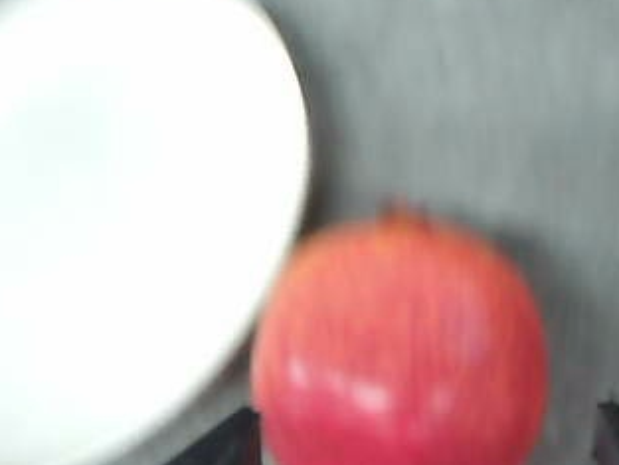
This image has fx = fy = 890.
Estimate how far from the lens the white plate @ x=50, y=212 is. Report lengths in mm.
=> 358 mm.
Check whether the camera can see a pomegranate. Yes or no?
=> Yes.
